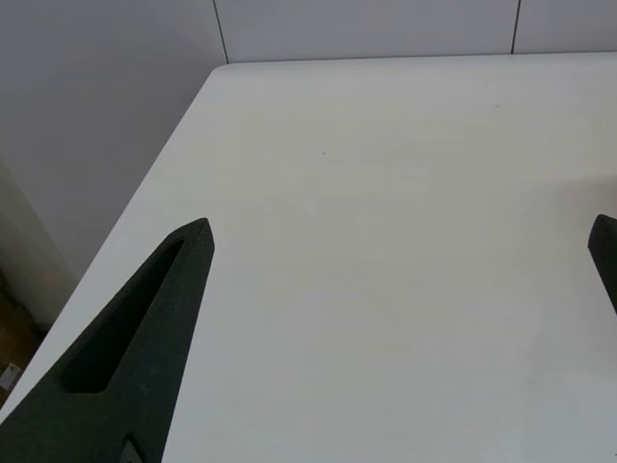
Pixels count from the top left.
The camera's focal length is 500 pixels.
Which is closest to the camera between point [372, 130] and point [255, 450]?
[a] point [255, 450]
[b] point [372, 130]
a
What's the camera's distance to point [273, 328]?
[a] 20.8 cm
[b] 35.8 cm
b
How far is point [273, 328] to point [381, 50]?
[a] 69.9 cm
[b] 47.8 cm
b
